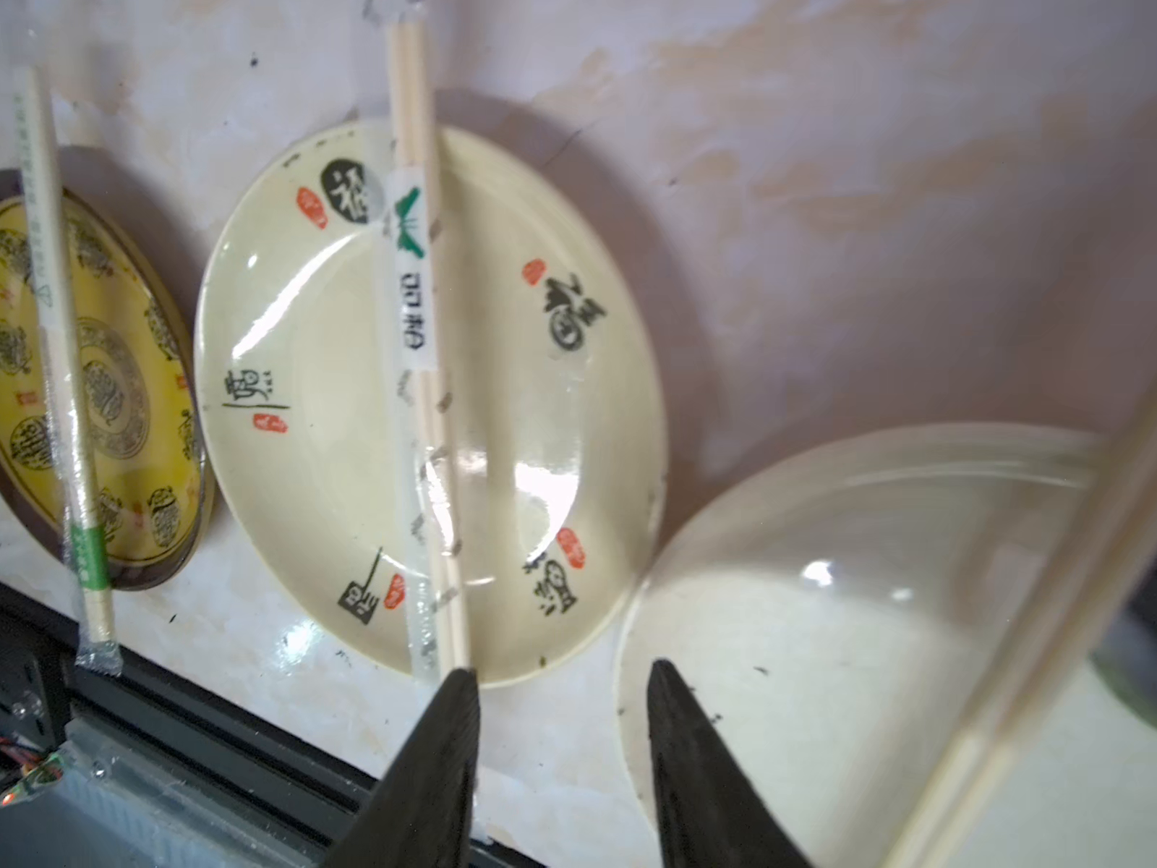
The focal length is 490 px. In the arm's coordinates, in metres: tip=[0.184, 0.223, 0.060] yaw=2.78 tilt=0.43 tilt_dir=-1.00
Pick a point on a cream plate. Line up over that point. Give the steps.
Cream plate: pixel (557, 390)
Spot straight below the gripper: (609, 599)
Offset right in the image ≈ -0.020 m
Offset up in the image ≈ 0.048 m
Image right, in the arm's axes = (cos(yaw), sin(yaw)) = (cos(2.78), sin(2.78)) = (-0.935, 0.354)
Image up, in the arm's axes = (-sin(yaw), cos(yaw)) = (-0.354, -0.935)
Move = offset right × image right + offset up × image up = -0.020 × (-0.935, 0.354) + 0.048 × (-0.354, -0.935) = (0.002, -0.052) m
Target = tip + move = (0.184, 0.223) + (0.002, -0.052) = (0.186, 0.171) m
Length of the move = √(0.002² + (-0.052)²) = 0.052 m
Lined up before the move (within 0.02 m)? 0.052 ≥ 0.02, so no
